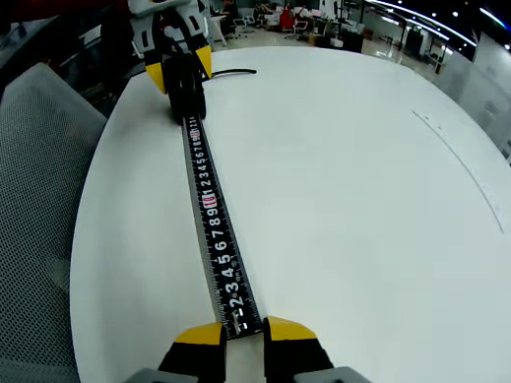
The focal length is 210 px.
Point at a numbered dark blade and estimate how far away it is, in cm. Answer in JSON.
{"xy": [230, 291], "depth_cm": 12.5}
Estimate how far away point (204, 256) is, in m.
0.151
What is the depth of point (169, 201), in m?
0.182
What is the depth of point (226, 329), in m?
0.111
